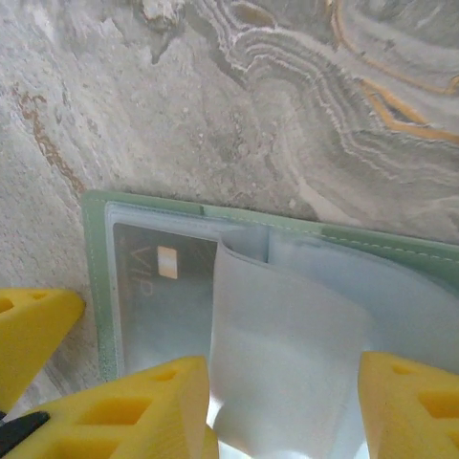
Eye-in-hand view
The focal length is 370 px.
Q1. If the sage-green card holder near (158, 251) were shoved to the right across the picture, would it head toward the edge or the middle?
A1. the middle

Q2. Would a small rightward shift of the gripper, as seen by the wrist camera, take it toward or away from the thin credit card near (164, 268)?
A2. away from

